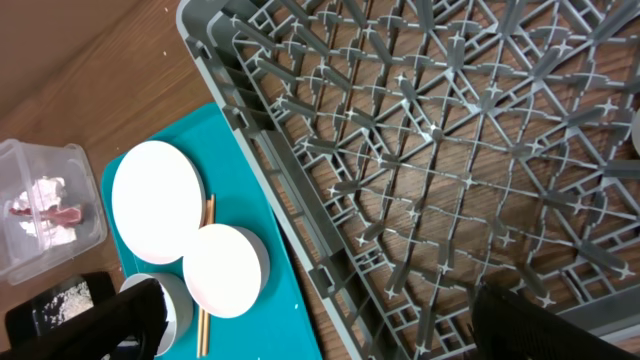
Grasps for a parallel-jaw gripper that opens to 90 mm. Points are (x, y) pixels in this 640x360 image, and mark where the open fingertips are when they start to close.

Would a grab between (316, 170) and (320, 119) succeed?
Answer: Yes

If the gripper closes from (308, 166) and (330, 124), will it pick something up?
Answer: Yes

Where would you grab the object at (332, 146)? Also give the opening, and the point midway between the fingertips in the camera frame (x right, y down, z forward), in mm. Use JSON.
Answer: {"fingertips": [[310, 157], [325, 133]], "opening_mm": 30, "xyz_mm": [1, -35, 345]}

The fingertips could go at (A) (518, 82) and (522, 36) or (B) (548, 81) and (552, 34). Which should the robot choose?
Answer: B

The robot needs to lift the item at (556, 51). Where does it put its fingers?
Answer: [[544, 41], [555, 76]]

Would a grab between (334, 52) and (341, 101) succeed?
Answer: Yes

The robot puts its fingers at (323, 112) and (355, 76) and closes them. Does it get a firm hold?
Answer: No

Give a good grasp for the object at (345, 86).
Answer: [[327, 91], [347, 64]]

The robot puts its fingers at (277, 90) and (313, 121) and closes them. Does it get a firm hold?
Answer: Yes

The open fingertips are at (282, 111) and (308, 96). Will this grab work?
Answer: Yes

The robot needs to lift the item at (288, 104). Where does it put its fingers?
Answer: [[286, 83], [301, 128]]

